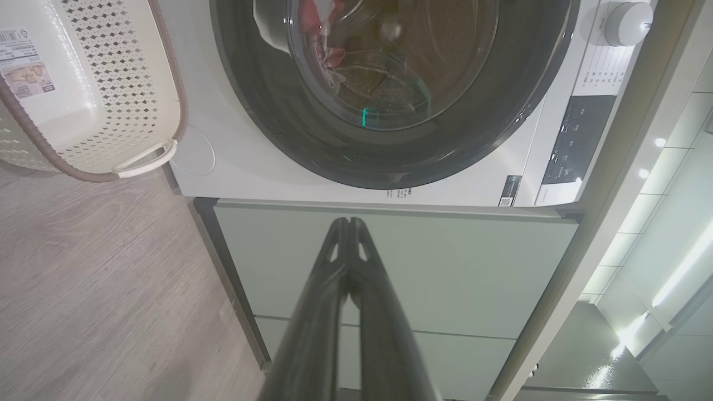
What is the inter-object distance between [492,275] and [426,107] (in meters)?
0.44

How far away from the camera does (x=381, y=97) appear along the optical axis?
19.53 inches

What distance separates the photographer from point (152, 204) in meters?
0.59

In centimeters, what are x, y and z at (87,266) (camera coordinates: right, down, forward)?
(-46.3, 9.6, 45.0)

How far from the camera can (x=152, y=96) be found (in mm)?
452

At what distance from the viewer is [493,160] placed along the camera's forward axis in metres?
0.49

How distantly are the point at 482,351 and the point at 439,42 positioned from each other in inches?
33.62

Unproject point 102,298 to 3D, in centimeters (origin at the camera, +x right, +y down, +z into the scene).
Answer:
(-46.1, 16.0, 47.7)

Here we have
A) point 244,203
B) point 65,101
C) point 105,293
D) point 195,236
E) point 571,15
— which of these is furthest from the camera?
point 195,236

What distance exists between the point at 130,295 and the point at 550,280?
944 millimetres

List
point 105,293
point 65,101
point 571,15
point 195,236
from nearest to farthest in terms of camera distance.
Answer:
point 571,15 < point 65,101 < point 105,293 < point 195,236

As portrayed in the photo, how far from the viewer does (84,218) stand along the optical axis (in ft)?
1.46

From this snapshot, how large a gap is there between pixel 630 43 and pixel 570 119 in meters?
0.12

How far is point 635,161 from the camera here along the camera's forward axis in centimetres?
44.4

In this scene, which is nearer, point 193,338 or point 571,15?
point 571,15

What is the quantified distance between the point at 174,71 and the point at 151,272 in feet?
1.38

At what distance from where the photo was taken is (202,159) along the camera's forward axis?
568mm

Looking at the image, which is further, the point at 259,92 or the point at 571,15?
the point at 259,92

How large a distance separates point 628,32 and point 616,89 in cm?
9.1

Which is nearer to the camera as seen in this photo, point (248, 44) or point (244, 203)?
point (248, 44)

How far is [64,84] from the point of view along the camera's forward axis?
1.307ft

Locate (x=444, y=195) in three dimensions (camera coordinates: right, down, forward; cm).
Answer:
(17.4, -3.1, 54.3)

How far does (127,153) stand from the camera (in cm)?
39.8
